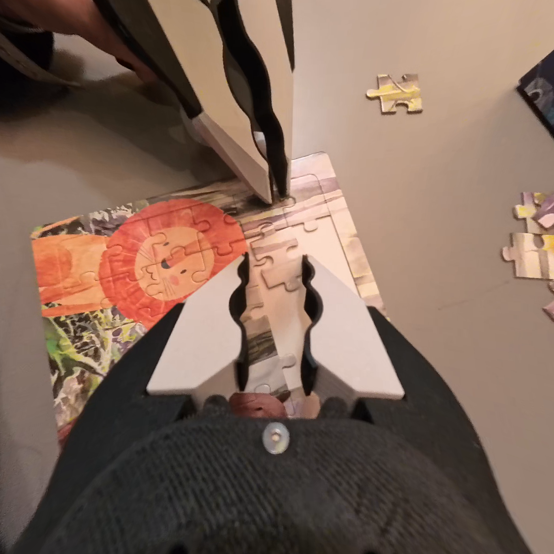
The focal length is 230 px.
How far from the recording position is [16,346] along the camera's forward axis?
0.150 metres

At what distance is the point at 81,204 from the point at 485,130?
303mm

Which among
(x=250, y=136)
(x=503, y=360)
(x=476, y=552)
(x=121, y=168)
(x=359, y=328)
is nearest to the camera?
(x=476, y=552)

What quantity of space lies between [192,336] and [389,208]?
15.5 cm

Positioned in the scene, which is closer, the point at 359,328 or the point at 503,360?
the point at 359,328

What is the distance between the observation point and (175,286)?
15.6cm

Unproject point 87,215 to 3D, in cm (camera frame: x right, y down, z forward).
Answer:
(-13.4, -4.4, 16.5)

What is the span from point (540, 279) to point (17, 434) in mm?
346

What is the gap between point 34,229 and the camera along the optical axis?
0.163 meters

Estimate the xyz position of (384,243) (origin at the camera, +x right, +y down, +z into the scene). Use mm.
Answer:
(74, -23, 161)

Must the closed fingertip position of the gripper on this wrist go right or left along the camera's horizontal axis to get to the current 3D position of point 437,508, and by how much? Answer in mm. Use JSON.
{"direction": "right", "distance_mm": 28}

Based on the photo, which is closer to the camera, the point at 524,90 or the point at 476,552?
the point at 476,552

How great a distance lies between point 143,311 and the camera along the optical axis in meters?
0.153

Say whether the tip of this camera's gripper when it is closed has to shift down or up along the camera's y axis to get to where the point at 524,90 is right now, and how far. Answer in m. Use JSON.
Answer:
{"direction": "up", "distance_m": 0.127}

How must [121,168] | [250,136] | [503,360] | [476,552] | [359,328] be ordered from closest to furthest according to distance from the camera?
[476,552]
[359,328]
[250,136]
[503,360]
[121,168]

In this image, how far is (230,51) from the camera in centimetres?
12.4

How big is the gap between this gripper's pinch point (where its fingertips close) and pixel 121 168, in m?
0.133

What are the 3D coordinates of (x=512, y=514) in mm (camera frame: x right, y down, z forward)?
(133, 134, 131)

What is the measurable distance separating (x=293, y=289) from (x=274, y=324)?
0.026 meters

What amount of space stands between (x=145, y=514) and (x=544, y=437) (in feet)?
0.701

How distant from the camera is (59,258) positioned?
0.522 ft

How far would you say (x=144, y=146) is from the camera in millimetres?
174

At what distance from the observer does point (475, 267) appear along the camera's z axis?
15.7 centimetres

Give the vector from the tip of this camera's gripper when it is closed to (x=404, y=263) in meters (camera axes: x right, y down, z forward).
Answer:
(0.087, 0.005, 0.006)

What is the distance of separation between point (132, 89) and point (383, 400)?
259 millimetres

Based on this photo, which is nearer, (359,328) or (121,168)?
(359,328)

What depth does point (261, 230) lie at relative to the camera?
0.162 meters
